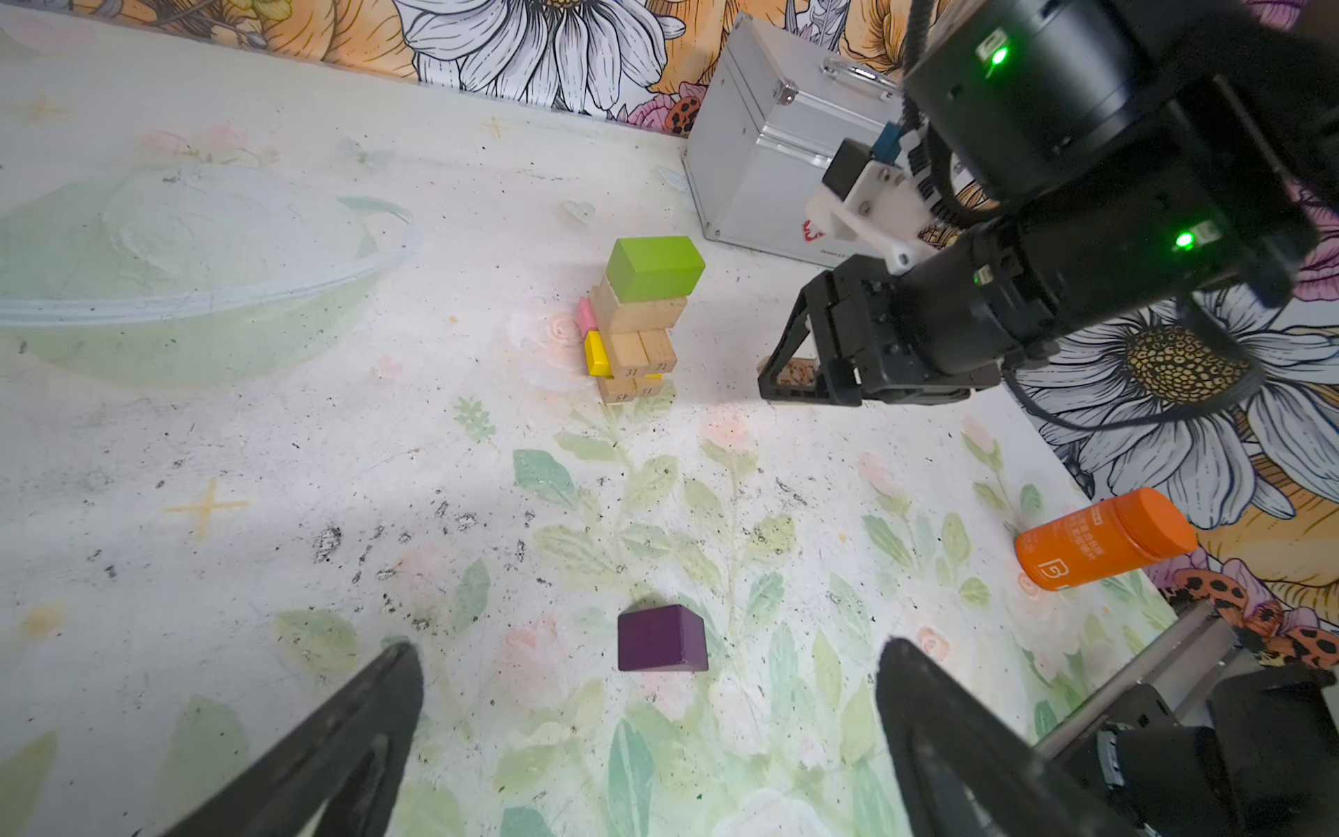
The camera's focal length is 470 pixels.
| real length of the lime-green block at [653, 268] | 68 millimeters |
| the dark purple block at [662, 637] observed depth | 270 millimeters |
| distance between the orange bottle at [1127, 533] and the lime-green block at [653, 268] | 423 millimeters |
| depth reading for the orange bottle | 375 millimeters |
